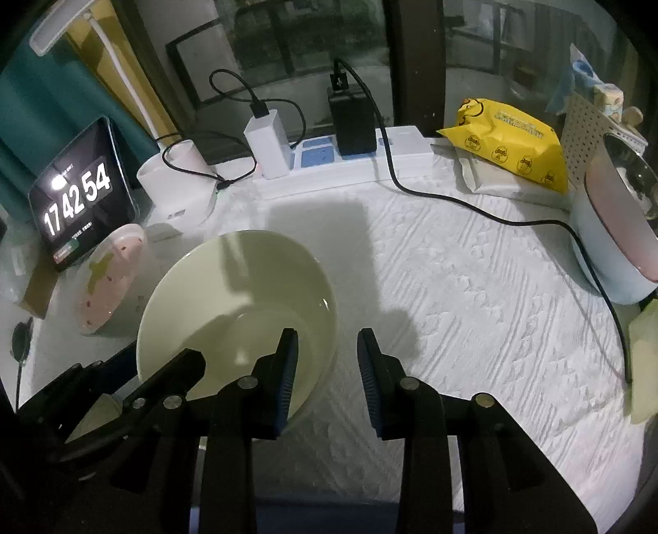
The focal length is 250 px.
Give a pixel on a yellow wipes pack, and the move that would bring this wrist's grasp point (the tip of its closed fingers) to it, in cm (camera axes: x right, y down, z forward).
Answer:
(510, 144), offset (17.0, -15.1, 3.8)

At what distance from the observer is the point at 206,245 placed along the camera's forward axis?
14.2 cm

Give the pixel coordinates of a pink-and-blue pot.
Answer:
(617, 230)

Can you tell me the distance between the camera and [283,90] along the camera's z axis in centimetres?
35.3

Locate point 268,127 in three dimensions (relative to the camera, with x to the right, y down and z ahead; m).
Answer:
(-0.050, -0.122, 0.192)

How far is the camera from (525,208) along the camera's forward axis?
0.605ft

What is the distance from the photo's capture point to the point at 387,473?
0.11 m

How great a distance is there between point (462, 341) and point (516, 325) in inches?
1.82

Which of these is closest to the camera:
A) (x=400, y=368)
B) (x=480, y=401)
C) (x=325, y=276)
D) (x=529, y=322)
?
(x=480, y=401)

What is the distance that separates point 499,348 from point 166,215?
36.4 cm

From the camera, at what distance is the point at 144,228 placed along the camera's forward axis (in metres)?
0.28

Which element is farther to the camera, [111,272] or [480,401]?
[111,272]

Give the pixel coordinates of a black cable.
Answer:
(492,217)

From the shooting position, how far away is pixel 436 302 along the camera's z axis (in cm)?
16.3

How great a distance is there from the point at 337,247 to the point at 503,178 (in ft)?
0.58

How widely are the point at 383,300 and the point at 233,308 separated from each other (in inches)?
4.26

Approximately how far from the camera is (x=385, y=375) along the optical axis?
0.08m

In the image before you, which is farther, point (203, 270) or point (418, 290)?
point (418, 290)

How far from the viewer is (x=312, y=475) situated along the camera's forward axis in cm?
11.6

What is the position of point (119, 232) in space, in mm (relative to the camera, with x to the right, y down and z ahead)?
(-219, -38, 201)
